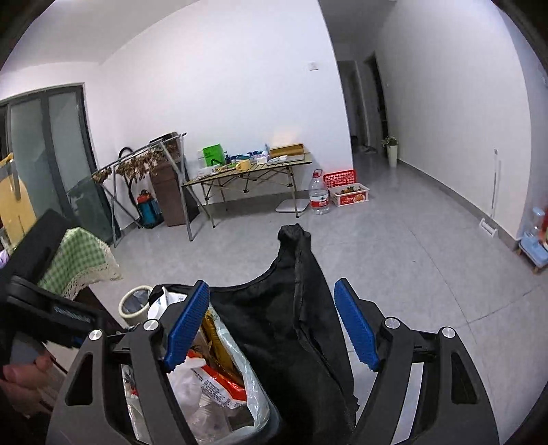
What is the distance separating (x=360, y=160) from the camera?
3.237 metres

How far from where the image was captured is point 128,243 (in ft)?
7.003

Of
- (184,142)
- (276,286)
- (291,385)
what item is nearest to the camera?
(291,385)

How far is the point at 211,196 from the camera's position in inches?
92.93

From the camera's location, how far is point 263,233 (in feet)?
5.513

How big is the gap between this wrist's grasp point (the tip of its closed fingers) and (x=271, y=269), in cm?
29.2

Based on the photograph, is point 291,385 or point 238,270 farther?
point 238,270

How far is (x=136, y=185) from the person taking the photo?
2.449 m

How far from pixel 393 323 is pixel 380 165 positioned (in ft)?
11.056

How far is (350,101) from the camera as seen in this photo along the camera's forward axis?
3431mm

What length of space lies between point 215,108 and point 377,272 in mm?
2077

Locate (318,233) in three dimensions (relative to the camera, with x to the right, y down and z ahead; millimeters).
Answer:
(330, 45, 1519)

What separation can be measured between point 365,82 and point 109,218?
15.921 feet

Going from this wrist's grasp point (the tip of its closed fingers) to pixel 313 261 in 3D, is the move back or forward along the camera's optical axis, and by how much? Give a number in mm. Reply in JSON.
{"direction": "forward", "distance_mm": 132}

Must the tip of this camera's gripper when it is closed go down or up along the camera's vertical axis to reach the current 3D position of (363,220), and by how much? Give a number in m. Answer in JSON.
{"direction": "up", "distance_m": 0.086}

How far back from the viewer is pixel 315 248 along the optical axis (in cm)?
137.1

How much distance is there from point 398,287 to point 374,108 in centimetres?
372.8

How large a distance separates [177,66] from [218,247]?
207.0cm

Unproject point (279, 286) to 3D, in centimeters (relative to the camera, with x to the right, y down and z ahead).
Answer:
(1.3, 11.2, 39.0)

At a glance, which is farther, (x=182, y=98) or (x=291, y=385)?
(x=182, y=98)

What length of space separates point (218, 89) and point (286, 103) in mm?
724

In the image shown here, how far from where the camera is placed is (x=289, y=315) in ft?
1.124

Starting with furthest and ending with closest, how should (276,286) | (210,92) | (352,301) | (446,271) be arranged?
(210,92)
(446,271)
(276,286)
(352,301)

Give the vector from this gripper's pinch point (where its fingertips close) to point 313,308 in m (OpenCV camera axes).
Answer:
(0.046, 0.056, 0.097)

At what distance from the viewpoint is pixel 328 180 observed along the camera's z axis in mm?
2001

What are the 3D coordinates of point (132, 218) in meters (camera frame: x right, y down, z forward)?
(-2.015, -0.122, 2.556)

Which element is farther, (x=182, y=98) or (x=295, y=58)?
(x=182, y=98)
